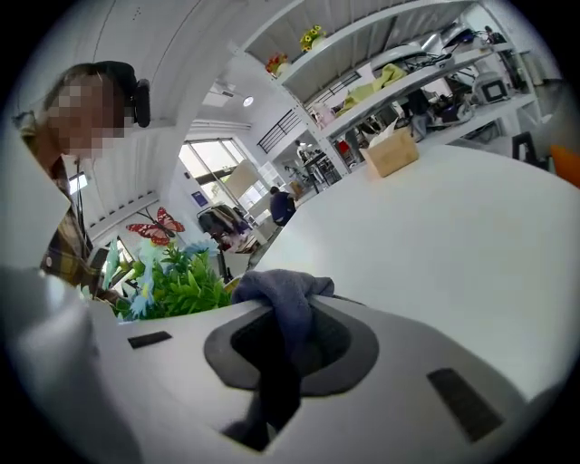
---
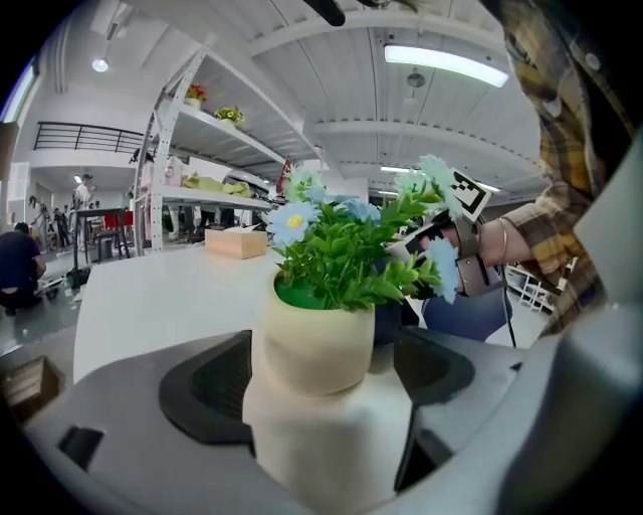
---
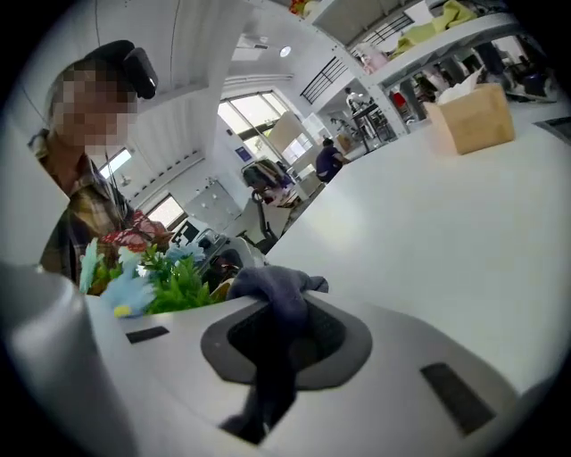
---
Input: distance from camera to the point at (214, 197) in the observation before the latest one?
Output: 0.72 metres
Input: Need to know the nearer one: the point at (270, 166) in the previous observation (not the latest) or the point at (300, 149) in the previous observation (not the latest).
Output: the point at (270, 166) in the previous observation (not the latest)
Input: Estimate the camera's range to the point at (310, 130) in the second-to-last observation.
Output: 2.38 metres
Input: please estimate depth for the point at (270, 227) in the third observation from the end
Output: 3.06 metres
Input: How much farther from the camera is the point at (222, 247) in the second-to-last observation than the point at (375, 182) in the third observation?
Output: 0.20 metres
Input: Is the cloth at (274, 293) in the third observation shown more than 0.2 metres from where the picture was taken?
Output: no
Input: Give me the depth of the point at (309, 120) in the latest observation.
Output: 4.16 metres
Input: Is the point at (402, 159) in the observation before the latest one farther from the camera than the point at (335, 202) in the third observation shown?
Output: yes
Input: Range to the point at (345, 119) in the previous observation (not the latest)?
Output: 2.22 metres
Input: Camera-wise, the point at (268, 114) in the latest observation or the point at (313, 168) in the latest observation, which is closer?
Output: the point at (313, 168) in the latest observation
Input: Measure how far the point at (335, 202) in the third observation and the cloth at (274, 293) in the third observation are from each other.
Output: 0.31 metres
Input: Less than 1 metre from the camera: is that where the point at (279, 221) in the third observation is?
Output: no
